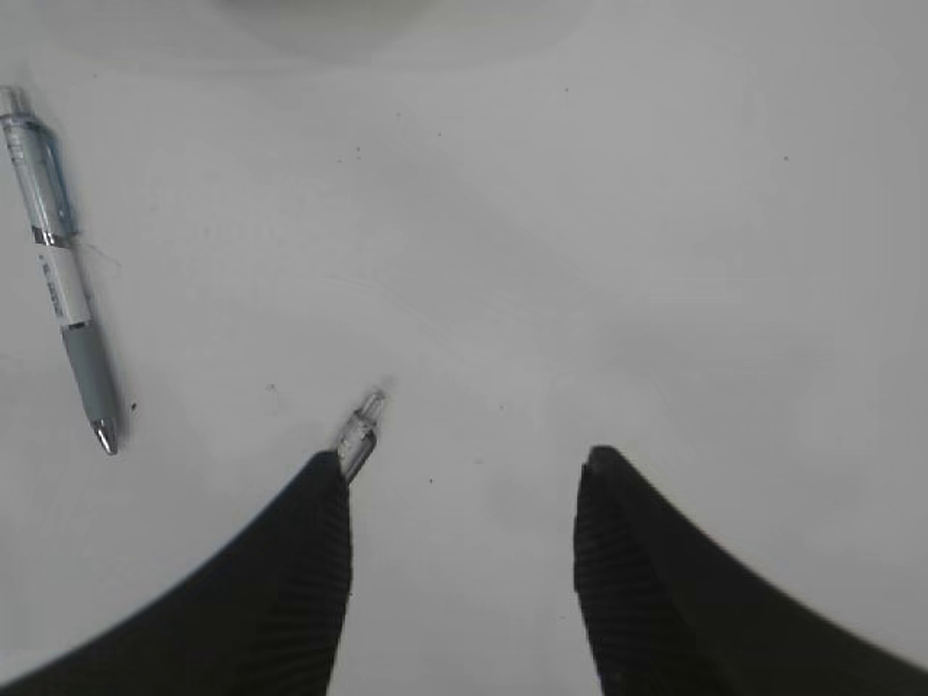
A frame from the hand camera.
Q: After a horizontal flip of the picture, would the grey pen located at <355, 441> sit further to the left or right than the blue-grey pen located at <31, 144>?
Options: right | left
A: left
Q: In a left-to-right scan of the image, is the blue-grey pen located at <31, 144> met after or before the midpoint?
Options: before | after
A: before
